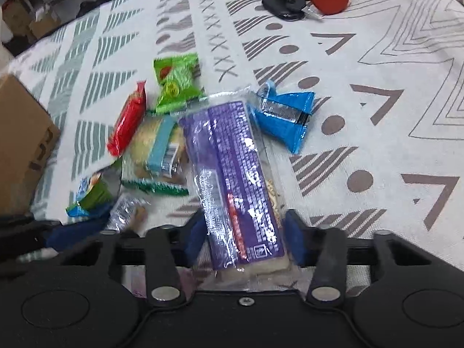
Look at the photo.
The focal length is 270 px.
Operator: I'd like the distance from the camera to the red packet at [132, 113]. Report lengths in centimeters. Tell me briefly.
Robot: Maybe 22.1 cm.
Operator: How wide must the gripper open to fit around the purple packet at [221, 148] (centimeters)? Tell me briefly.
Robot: Approximately 3.4 cm.
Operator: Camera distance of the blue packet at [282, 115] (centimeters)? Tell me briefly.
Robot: 18.6 cm or so.
